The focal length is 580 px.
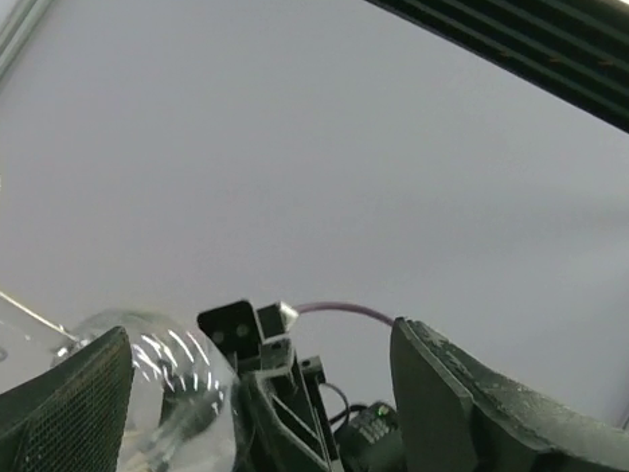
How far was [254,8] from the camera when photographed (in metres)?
0.860

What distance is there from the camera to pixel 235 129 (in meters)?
0.834

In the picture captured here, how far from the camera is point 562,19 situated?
95.73 inches

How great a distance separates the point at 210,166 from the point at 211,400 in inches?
23.94

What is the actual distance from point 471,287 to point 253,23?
0.488 meters

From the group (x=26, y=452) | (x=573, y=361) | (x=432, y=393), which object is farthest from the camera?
(x=573, y=361)

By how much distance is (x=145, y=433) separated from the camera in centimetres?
24.0

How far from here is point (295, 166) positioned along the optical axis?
2.706 ft

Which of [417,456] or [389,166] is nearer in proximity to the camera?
[417,456]

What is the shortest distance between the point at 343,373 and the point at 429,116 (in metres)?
0.374

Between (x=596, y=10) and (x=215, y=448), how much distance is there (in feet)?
8.086

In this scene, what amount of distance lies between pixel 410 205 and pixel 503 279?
0.519ft

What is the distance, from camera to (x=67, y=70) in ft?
2.791

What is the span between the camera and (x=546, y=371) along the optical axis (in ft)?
2.564

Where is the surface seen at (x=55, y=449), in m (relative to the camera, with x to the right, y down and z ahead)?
(-0.041, 0.034, 0.088)

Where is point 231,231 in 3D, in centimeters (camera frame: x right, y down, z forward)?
(-11.8, -0.5, 81.3)

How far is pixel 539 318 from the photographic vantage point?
2.597 feet

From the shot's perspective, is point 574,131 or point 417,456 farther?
point 574,131

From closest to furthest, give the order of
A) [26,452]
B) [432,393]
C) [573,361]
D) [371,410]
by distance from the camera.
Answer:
[26,452]
[432,393]
[371,410]
[573,361]

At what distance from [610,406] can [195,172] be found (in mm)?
639

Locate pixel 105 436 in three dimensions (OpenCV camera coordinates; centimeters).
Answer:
(-4.4, 4.2, 11.6)

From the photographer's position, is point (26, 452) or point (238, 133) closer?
point (26, 452)

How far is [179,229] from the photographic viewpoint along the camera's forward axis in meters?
0.815
